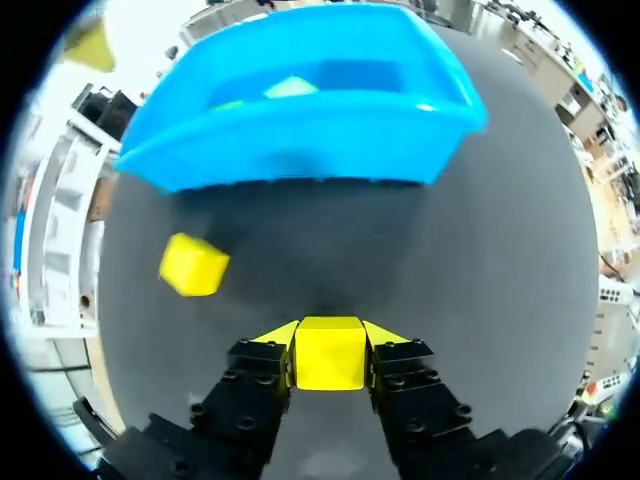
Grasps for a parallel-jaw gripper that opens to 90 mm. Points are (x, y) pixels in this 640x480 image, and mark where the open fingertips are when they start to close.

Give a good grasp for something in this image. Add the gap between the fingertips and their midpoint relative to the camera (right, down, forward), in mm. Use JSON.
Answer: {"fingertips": [[179, 293], [232, 232]], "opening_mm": 69, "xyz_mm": [-92, 15, 131]}

